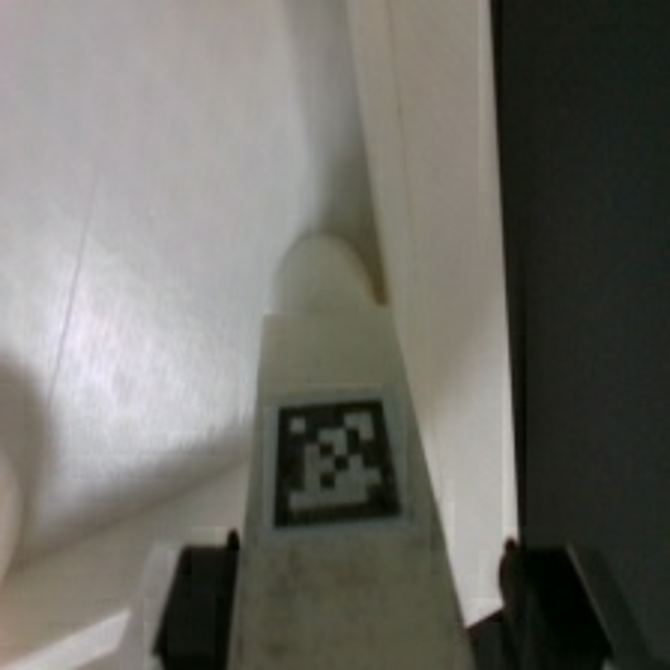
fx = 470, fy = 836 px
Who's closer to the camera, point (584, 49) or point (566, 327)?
Point (584, 49)
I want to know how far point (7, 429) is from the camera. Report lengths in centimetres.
~14.1 centimeters
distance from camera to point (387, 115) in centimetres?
~10.0 centimeters
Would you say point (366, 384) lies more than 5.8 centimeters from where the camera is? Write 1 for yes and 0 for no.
1
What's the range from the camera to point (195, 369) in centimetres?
~13.9 centimeters
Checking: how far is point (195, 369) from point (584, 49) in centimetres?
~12.0 centimeters
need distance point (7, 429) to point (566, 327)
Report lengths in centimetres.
~17.2 centimeters
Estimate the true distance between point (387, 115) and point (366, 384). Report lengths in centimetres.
~3.6 centimeters
